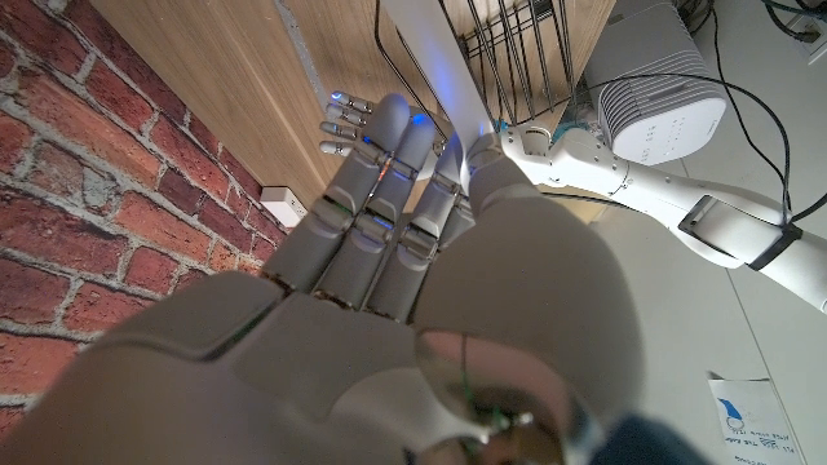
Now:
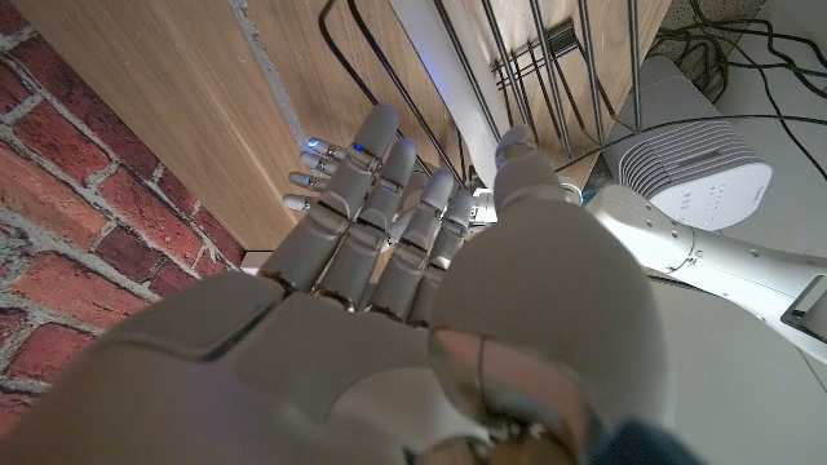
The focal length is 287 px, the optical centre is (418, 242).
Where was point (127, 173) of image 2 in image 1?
[166, 120]
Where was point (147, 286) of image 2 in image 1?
[197, 218]
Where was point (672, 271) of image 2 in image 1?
[611, 195]
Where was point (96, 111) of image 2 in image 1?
[133, 63]
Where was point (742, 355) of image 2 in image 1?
[681, 266]
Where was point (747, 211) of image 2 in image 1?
[702, 142]
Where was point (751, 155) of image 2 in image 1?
[711, 90]
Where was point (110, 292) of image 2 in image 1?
[173, 223]
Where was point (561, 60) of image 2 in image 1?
[540, 24]
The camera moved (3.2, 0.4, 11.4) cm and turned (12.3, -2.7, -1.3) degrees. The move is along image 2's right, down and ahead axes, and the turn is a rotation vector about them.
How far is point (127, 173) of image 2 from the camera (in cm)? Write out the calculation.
In image 1: (166, 120)
Lens distortion: small, but non-square pixels can throw off triangulation
Estimated depth ≈ 43.5 cm
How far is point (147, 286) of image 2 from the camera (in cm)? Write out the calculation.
In image 1: (197, 218)
Lens distortion: small
Without the rotation = (197, 218) rotated by (-12.3, 2.7, 1.3) degrees = (217, 275)
Disparity in x = 217 - 147 = 70 px
Pixels from centre = 217 - 418 = -201 px
Depth = (focal length · move right - pixels from centre · move ahead) / disparity = (287 · 3.2 - (-201) · 11.4) / 70 = (918.4 - (-2291.4)) / 70 = 3209.8 / 70 = 45.9 cm
